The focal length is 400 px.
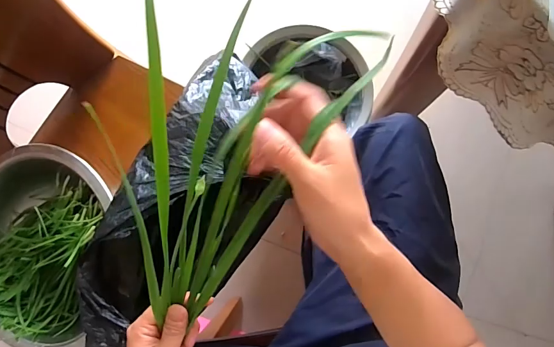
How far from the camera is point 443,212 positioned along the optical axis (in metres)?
0.51

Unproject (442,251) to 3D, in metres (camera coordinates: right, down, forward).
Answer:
(0.225, 0.105, 0.486)

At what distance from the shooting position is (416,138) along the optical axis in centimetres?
53.3

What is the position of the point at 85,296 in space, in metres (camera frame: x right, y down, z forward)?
(-0.201, 0.142, 0.383)

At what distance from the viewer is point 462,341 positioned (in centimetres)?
31.5

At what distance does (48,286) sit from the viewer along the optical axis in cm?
51.6

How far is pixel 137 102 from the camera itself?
62.6cm

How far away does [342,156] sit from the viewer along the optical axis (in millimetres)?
270

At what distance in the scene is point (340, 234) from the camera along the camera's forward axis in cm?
26.7

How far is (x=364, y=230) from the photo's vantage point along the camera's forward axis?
27.0cm

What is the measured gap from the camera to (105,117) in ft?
2.01
